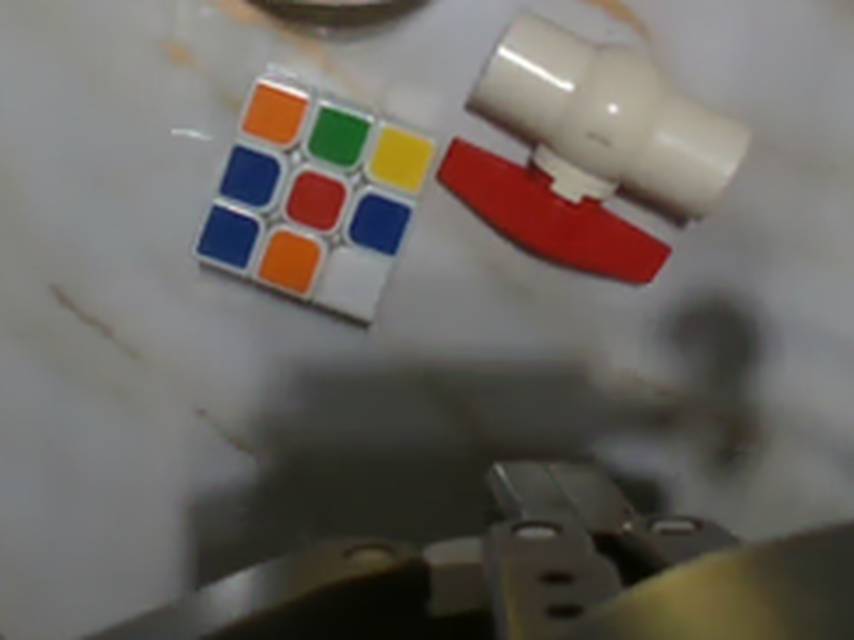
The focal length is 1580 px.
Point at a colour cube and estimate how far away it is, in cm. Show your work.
Position in the image: (330, 166)
Edges: (280, 292), (350, 105)
Size in pixels = √((350 − 280)² + (292 − 105)²) = 200 px
Physical size ≈ 5.5 cm
Depth = focal length × physical size / size in pixels = 1580 × 5.5 / 200 = 43.5 cm
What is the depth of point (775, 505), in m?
0.492
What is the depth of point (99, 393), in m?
0.494
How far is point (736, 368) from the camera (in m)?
0.490
